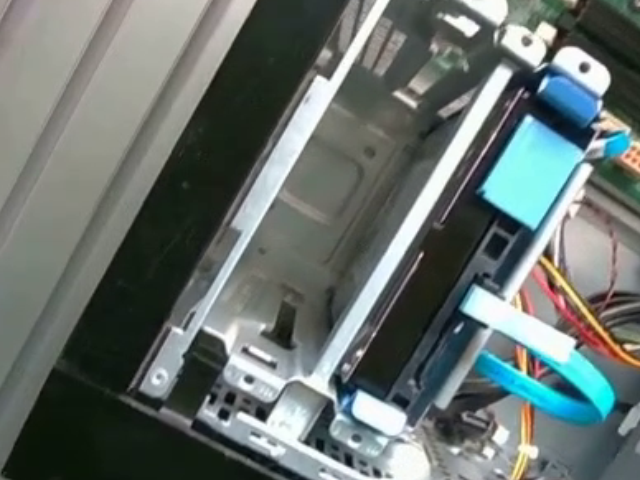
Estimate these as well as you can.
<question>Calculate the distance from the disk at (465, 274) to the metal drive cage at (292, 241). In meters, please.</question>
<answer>0.161 meters</answer>
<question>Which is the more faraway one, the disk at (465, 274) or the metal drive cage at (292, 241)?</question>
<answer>Probably the metal drive cage.</answer>
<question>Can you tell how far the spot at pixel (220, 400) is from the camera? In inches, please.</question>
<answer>It's about 7.4 inches away.</answer>
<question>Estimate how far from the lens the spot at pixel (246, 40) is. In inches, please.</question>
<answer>Looks like 6.5 inches.</answer>
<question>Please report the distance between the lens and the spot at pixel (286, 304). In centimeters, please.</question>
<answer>It's roughly 29.5 centimeters from the lens.</answer>
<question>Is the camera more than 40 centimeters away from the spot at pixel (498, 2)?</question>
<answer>Nope</answer>
